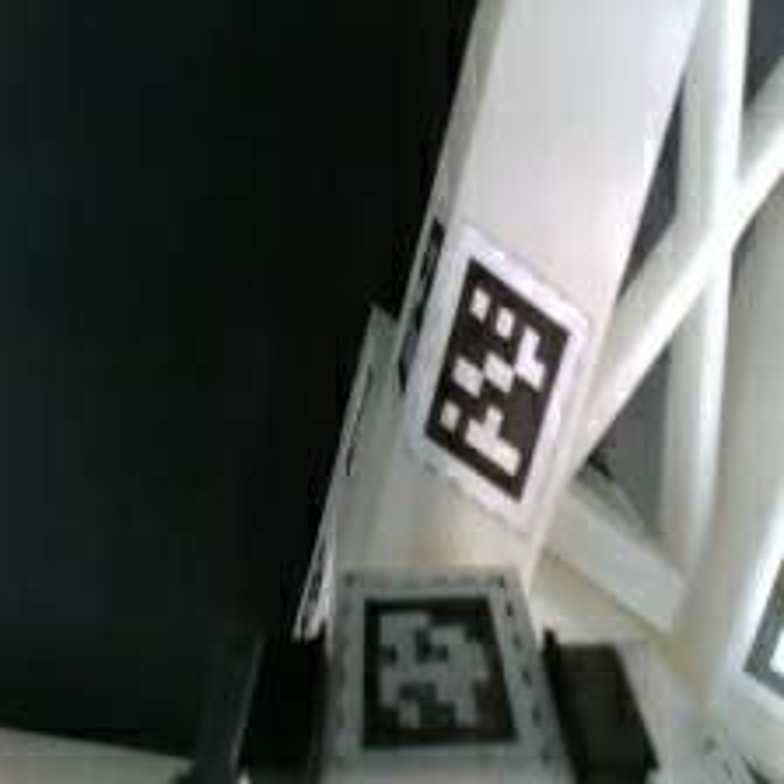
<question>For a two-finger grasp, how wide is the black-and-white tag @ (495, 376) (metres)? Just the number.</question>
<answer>0.025</answer>
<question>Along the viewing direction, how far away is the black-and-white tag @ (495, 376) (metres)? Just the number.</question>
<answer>0.094</answer>
